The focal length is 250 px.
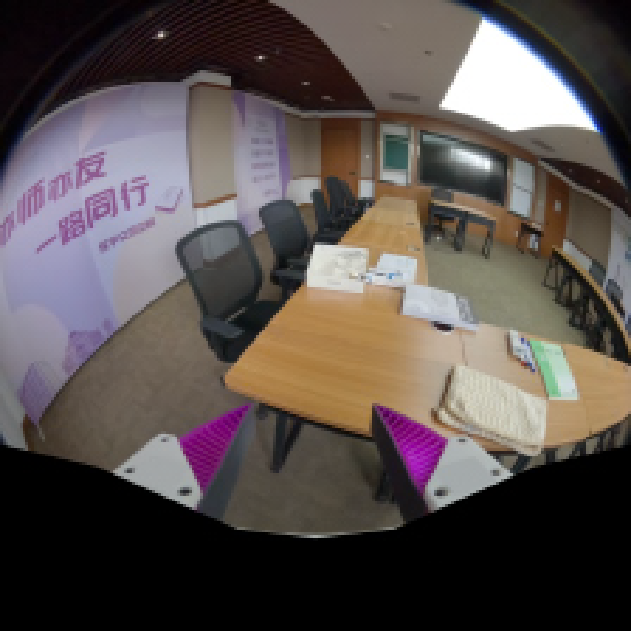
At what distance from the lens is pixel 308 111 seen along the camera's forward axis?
13.941 ft

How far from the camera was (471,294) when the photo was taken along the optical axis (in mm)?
2470

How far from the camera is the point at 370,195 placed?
5.442 metres

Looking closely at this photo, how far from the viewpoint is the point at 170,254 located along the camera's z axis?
231.7cm

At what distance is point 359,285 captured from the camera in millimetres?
897

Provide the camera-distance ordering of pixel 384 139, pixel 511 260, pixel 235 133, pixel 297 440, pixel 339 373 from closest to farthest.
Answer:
pixel 339 373 → pixel 297 440 → pixel 235 133 → pixel 511 260 → pixel 384 139

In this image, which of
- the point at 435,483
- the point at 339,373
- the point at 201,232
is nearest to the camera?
the point at 435,483

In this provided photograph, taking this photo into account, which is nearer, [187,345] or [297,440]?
[297,440]

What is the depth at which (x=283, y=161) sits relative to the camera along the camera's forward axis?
415.8 cm

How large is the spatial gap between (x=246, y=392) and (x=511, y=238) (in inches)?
267.10

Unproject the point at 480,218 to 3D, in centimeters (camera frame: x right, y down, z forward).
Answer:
(281.1, -164.6, 327.2)

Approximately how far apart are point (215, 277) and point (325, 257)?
58.3cm

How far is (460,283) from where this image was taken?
2.694 meters

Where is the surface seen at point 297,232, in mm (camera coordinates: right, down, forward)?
(-143, -631, 1822)

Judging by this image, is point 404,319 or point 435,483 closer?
point 435,483

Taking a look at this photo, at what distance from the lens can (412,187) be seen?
4.925 m

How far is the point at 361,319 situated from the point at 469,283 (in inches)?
106.00

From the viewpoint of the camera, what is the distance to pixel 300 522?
816mm

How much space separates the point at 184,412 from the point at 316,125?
6.295m

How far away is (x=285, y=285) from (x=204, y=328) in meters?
0.655

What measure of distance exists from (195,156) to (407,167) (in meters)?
4.668

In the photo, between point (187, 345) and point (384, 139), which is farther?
point (384, 139)

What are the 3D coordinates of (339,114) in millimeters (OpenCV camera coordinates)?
(549, -4656, 4264)
